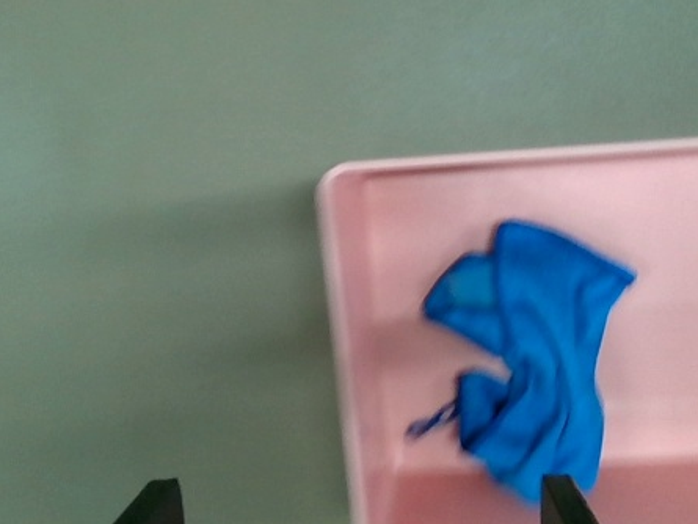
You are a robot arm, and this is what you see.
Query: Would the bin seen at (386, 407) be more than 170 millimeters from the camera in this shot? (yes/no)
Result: yes
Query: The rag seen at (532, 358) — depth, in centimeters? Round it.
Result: 38 centimeters
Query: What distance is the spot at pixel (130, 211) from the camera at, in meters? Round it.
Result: 0.42 meters
